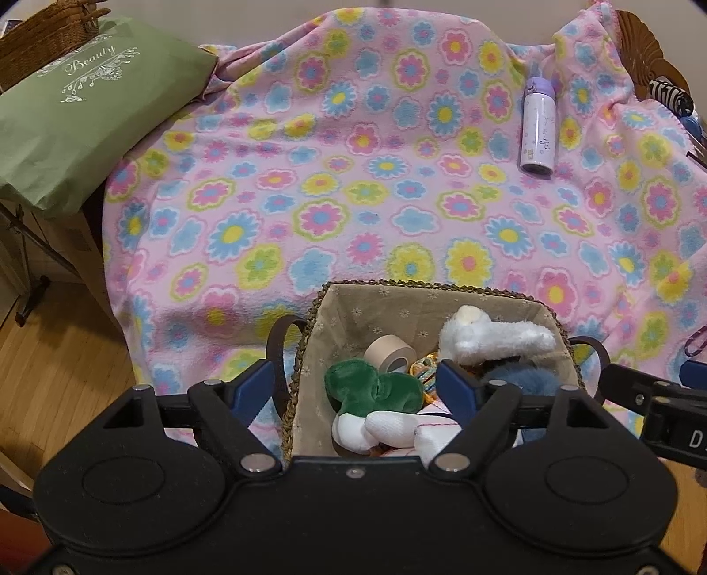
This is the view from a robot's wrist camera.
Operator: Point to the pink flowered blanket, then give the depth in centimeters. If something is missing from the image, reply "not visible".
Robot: (354,177), 47.0 cm
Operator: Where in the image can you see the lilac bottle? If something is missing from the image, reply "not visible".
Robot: (538,128)
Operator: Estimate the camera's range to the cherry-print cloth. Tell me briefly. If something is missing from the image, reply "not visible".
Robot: not visible
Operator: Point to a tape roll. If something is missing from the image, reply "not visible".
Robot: (389,356)
